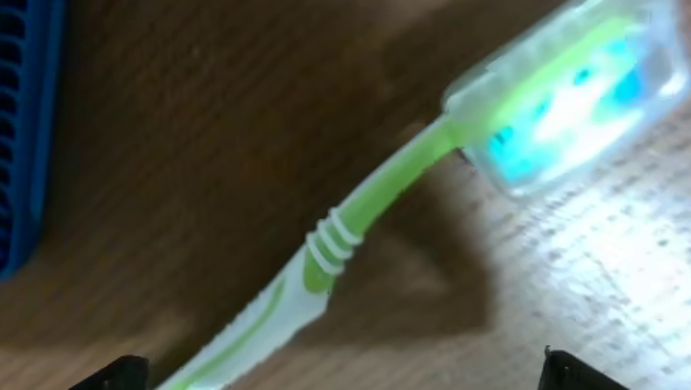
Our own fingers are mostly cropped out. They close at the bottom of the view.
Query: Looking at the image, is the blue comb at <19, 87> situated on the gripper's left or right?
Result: left
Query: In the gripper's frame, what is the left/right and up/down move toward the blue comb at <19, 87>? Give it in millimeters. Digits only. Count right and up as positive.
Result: -54, 52
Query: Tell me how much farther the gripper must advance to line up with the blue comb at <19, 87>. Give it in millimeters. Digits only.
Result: 17
